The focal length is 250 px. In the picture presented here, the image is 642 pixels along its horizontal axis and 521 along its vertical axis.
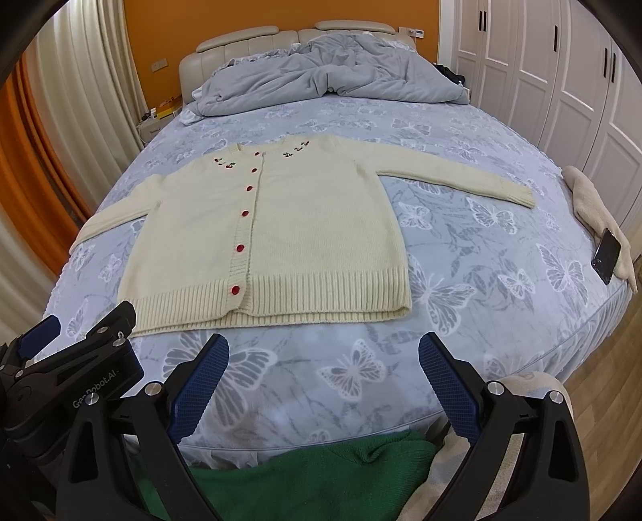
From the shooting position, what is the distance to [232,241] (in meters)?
0.381

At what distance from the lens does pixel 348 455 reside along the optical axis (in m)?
0.206

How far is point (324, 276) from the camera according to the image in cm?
33.2

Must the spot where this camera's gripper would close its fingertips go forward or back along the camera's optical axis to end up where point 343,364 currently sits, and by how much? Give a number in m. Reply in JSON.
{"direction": "forward", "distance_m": 0.140}

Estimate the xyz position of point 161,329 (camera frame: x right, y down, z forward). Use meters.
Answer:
(-0.233, 0.087, 0.303)

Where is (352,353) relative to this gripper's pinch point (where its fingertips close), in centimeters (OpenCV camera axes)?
(3.5, 6.0, 14.6)

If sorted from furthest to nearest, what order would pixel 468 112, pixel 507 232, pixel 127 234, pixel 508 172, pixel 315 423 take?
pixel 468 112
pixel 508 172
pixel 127 234
pixel 507 232
pixel 315 423

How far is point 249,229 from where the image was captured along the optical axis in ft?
1.291

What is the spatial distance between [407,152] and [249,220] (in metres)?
0.425

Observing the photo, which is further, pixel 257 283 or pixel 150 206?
pixel 150 206

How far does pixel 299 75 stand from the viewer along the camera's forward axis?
3.120ft

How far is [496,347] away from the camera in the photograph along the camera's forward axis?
256 mm

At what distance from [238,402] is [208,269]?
0.203m

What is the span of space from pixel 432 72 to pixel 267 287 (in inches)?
62.44

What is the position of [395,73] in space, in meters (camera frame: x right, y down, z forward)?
(0.416, -1.100, 1.020)

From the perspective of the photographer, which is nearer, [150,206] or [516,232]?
[516,232]

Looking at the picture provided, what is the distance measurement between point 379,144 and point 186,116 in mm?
950

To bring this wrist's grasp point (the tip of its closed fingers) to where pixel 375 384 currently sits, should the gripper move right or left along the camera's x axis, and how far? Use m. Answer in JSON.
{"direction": "right", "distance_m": 0.059}

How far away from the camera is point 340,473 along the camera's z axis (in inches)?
7.63

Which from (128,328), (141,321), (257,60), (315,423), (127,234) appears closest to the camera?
(128,328)

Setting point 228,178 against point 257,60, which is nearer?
point 228,178

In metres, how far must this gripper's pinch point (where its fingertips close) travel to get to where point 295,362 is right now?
0.163

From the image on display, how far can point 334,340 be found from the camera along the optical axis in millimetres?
287

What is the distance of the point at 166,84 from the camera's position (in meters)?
1.365

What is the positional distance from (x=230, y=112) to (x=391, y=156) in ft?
2.644

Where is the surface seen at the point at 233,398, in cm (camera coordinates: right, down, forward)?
(-10.1, 14.9, 24.8)

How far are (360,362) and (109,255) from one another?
0.559 meters
